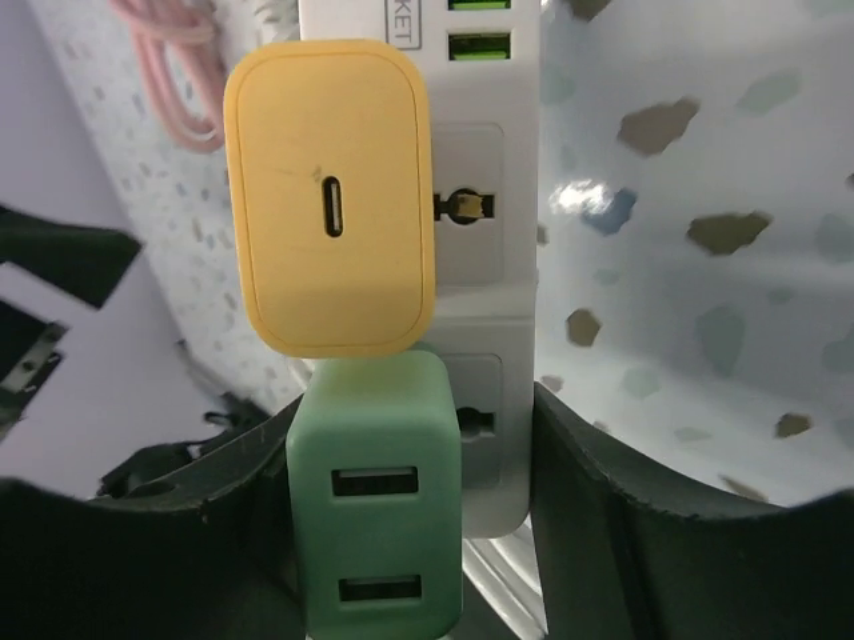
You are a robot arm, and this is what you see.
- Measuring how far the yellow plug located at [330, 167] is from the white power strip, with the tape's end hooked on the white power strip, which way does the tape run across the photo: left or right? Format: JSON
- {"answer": "left"}
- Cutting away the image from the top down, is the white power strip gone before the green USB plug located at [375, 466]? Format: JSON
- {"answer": "yes"}
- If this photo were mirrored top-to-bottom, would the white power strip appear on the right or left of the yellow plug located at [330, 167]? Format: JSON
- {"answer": "right"}
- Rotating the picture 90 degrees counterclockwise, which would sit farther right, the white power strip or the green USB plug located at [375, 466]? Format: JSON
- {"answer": "the green USB plug"}
